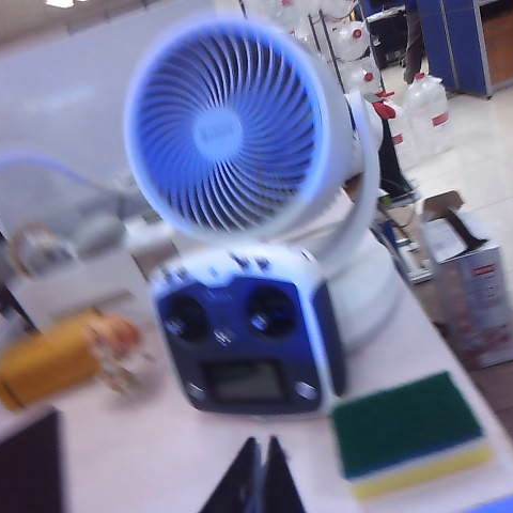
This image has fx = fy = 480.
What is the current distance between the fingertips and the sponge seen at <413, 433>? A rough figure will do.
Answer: 11 inches
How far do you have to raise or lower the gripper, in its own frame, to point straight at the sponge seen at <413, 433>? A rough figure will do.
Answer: down 8 inches
